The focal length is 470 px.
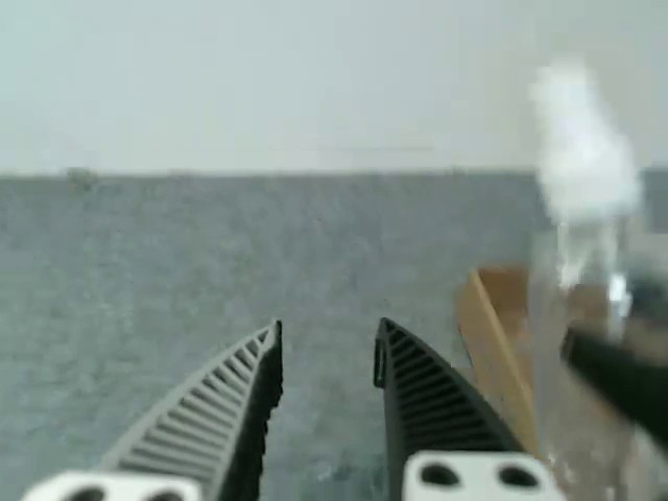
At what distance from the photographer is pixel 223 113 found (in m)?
0.459

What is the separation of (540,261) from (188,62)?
1.145 ft

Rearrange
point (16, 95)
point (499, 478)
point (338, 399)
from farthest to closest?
point (16, 95) > point (338, 399) > point (499, 478)

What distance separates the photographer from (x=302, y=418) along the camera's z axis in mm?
279

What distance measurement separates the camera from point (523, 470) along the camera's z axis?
73 mm

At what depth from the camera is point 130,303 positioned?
0.336 m

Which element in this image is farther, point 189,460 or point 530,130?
point 530,130

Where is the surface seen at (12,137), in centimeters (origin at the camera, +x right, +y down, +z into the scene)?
(-31.2, -11.5, 45.9)

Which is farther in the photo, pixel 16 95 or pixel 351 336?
pixel 16 95

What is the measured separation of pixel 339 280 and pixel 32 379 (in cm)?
21.0

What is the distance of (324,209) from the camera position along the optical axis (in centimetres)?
41.6

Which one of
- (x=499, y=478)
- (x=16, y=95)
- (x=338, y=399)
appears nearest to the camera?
(x=499, y=478)

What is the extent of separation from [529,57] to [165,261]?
0.365 m

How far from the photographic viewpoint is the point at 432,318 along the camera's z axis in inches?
13.13

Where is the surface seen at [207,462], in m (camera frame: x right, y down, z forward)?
(-0.021, 0.034, 0.078)

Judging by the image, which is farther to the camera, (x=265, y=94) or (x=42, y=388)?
(x=265, y=94)

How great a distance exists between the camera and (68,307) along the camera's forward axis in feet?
1.094

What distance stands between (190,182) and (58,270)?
13.9 centimetres

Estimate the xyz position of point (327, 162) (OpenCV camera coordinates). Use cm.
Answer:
(-0.6, -9.7, 49.3)

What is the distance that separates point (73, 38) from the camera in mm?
408

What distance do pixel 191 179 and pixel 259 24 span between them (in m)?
0.150

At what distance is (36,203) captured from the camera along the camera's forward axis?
41.8 centimetres

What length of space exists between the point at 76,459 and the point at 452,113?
0.417 metres
